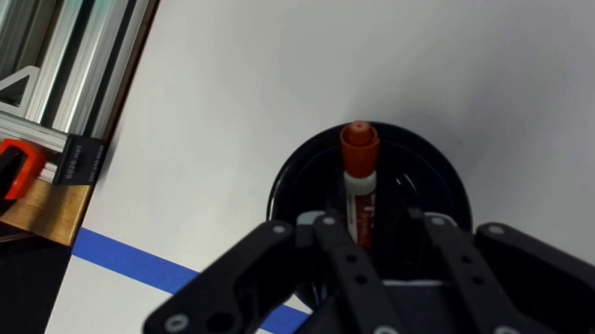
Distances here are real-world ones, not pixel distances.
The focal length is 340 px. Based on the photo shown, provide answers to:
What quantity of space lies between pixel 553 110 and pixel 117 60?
1.103ft

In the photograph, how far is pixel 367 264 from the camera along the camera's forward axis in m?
0.095

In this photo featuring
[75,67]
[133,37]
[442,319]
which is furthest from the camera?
[133,37]

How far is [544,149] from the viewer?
256 mm

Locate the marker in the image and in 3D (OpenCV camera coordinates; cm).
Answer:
[361,183], at (3.0, 0.7, 16.8)

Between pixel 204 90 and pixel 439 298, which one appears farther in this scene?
pixel 204 90

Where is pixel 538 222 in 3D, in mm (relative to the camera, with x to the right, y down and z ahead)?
(178, 41, 255)

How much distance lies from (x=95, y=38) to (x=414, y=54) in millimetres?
239

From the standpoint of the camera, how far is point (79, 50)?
249 mm

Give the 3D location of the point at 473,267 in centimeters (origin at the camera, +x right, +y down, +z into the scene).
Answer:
(4.7, 2.7, 9.3)

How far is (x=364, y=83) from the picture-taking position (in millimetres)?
269

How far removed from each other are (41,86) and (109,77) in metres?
0.045

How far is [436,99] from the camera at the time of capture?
0.865 feet

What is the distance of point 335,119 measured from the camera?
0.270m

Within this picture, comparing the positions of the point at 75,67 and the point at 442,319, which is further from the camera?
the point at 75,67

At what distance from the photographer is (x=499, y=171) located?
0.847 ft

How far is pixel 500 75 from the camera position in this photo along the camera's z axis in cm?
26.0

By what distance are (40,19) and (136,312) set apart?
0.253 metres
